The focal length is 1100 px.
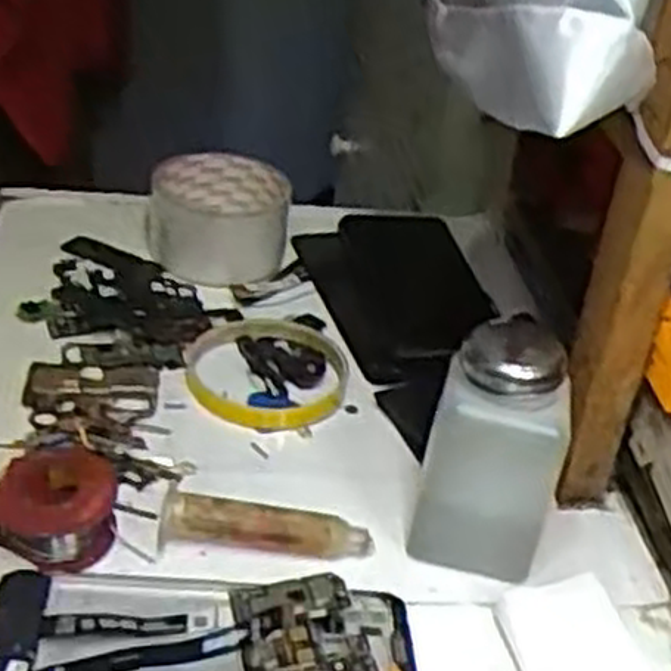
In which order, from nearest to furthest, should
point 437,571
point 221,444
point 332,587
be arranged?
point 332,587, point 437,571, point 221,444

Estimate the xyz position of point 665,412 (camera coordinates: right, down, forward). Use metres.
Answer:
(0.147, 0.034, 0.494)

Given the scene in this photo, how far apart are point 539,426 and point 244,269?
0.913 feet

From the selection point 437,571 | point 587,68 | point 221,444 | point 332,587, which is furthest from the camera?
point 221,444

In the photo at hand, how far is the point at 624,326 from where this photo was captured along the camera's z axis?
47.3 centimetres

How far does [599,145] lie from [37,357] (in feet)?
1.133

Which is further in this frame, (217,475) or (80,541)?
(217,475)

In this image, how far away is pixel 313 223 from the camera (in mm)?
741

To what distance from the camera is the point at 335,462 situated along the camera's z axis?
0.537 m

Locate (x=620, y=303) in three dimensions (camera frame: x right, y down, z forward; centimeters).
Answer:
(11.9, -1.4, 46.7)

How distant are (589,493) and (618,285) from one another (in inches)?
4.45

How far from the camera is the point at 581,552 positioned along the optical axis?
505 mm

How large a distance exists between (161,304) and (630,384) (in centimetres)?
27.0

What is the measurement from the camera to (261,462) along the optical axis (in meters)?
0.531

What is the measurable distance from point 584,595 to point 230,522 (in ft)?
0.485

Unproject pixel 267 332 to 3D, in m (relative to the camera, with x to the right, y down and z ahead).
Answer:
(-0.038, -0.002, 0.618)

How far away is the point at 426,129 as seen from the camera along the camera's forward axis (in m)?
0.860

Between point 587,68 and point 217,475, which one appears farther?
point 217,475

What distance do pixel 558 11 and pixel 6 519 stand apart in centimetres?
28.0

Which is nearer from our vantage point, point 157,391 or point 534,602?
point 534,602

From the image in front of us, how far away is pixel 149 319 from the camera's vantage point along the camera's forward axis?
606 mm

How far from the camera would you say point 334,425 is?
560 millimetres

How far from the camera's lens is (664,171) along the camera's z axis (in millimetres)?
435
